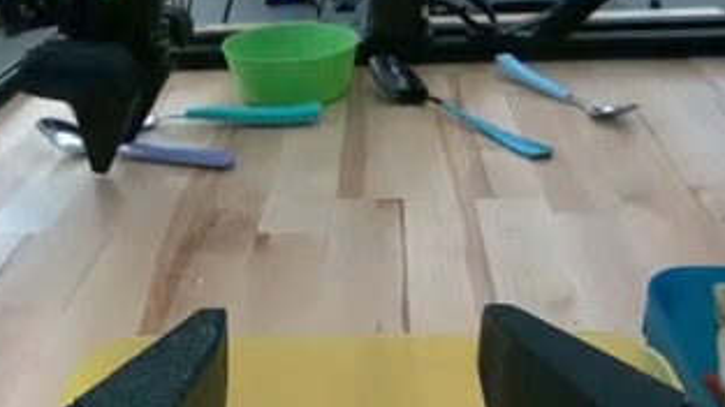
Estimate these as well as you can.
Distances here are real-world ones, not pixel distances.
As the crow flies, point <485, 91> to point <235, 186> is 257mm.
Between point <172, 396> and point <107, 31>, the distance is 437mm.
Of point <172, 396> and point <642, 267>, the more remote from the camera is point <642, 267>.
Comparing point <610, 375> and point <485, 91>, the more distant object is point <485, 91>.
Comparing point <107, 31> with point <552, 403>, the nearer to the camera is point <552, 403>.
